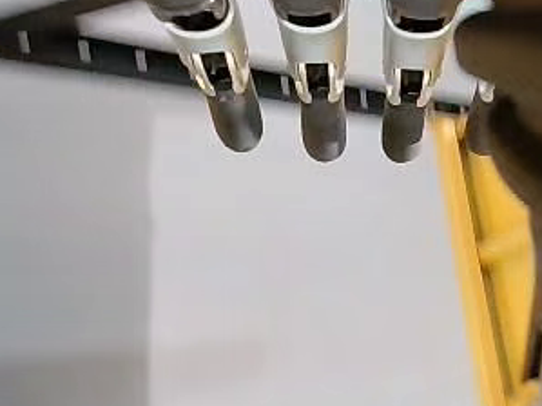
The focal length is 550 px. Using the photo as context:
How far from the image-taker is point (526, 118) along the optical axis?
67 millimetres

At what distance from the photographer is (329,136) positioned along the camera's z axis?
17.8 cm

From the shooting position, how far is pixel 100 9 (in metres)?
0.586

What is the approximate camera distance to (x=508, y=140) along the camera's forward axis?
7.3 cm

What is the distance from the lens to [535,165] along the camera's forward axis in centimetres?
6.7
